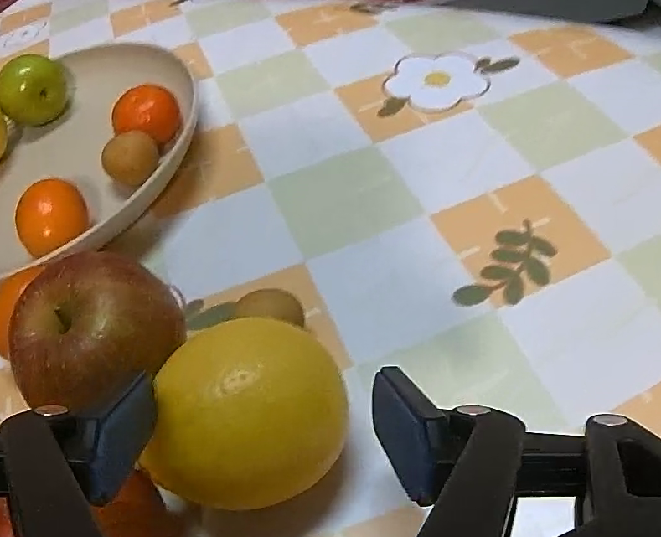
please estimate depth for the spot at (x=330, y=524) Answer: around 7.4 inches
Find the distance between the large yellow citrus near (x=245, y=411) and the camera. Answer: around 6.4 inches
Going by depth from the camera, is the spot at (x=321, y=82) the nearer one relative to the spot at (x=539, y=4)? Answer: yes
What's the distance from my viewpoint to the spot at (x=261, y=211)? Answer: around 11.1 inches
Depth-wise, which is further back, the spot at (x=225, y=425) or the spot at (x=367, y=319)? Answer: the spot at (x=367, y=319)
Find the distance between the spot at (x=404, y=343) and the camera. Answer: around 8.9 inches
